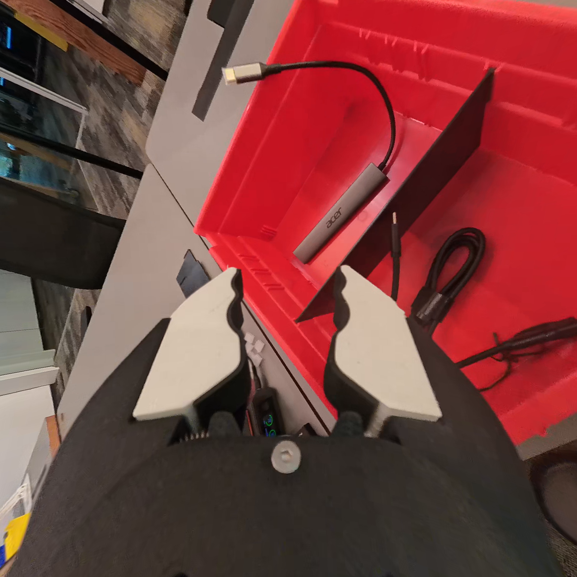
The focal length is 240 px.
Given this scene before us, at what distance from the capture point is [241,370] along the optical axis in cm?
7.2

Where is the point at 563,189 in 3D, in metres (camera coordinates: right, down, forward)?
(0.187, -0.067, 0.164)

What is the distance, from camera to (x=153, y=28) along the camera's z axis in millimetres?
1961

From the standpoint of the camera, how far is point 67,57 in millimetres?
3418

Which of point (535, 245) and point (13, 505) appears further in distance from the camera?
point (13, 505)

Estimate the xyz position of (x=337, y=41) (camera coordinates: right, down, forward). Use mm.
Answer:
(40, -201, 197)

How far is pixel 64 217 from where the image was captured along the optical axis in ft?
2.431

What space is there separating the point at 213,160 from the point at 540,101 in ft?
1.277

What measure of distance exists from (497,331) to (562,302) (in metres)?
0.041

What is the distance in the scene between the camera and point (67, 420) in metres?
0.965

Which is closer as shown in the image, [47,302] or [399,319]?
[399,319]

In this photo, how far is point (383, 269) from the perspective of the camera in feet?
0.777

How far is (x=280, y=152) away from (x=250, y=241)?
100mm

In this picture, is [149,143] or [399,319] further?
[149,143]

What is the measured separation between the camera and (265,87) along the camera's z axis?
0.658 ft

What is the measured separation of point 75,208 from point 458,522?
39.30 inches

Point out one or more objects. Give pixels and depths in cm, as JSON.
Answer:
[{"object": "red bin", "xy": [312, 315], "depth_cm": 21.9}]

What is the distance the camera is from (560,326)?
14.9 centimetres
